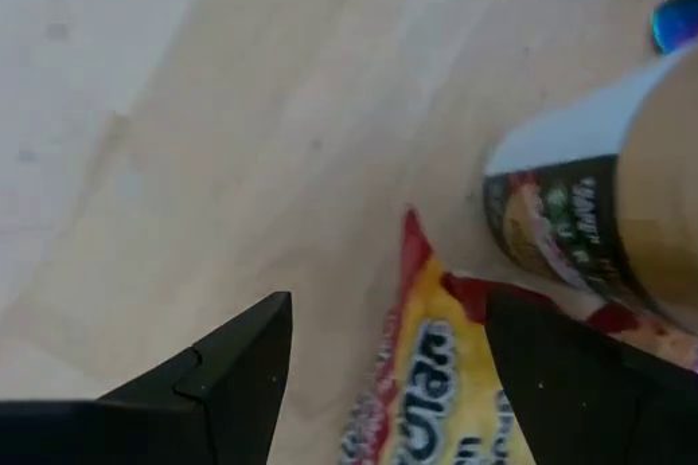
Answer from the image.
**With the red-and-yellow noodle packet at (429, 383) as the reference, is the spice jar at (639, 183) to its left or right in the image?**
right

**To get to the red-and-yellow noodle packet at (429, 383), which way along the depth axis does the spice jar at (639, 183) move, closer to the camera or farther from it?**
farther

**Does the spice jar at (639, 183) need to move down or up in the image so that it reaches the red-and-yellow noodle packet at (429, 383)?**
down

